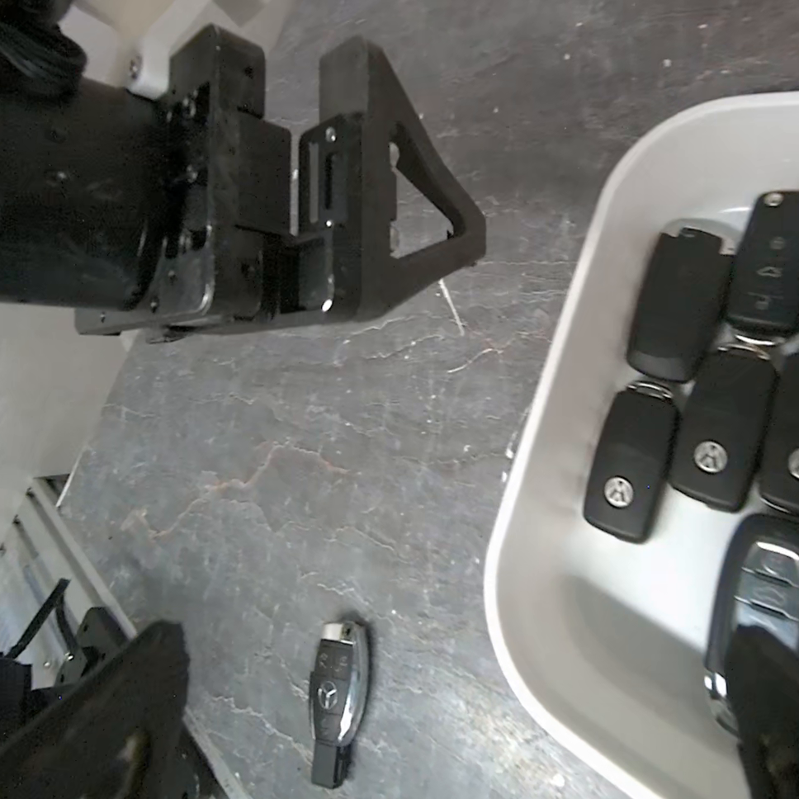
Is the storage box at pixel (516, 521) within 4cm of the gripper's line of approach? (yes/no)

no

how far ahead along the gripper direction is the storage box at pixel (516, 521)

Estimated 11.2cm.

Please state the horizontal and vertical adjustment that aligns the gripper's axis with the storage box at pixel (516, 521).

Move the gripper 2.1cm to the right and 8.2cm down.

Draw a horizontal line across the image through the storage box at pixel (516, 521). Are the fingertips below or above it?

The fingertips appear below the storage box at pixel (516, 521) in the image.

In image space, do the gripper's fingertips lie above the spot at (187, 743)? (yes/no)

Yes.

